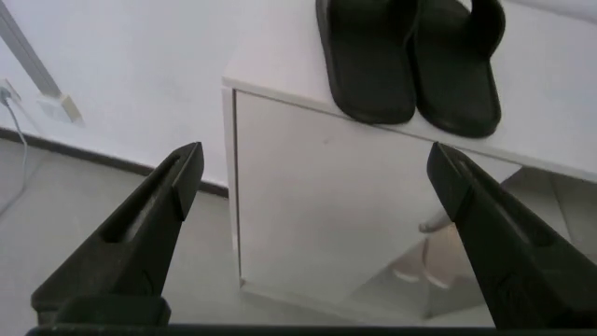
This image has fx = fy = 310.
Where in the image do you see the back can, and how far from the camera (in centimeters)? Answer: I'd need a view that shows the back can, and this one doesn't.
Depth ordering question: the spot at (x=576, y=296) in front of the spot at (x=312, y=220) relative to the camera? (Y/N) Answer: Y.
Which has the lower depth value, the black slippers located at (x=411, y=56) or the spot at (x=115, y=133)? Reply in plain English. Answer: Pretty sure it's the black slippers located at (x=411, y=56).
